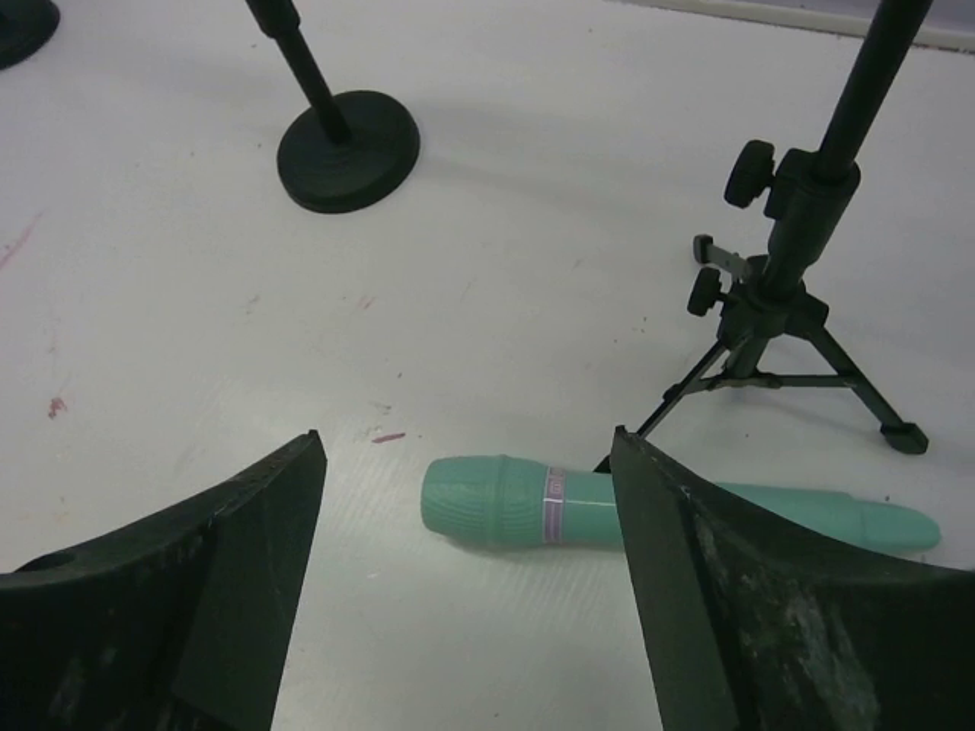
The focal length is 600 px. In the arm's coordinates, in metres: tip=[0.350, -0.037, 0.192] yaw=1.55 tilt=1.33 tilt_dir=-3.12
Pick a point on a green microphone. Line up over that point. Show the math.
Green microphone: pixel (485, 501)
Going straight down, the gripper lands at: (539, 559)
Offset right in the image ≈ -0.020 m
Offset up in the image ≈ 0.022 m
Image right, in the arm's axes = (cos(yaw), sin(yaw)) = (cos(1.55), sin(1.55)) = (0.021, 1.000)
Image up, in the arm's axes = (-sin(yaw), cos(yaw)) = (-1.000, 0.021)
Move = offset right · image right + offset up · image up = -0.020 · (0.021, 1.000) + 0.022 · (-1.000, 0.021) = (-0.022, -0.020) m
Target = tip + move = (0.350, -0.037) + (-0.022, -0.020) = (0.328, -0.057) m
Length of the move = √((-0.022)² + (-0.020)²) = 0.030 m
Lined up already (within 0.02 m)? 0.030 ≥ 0.02, so no
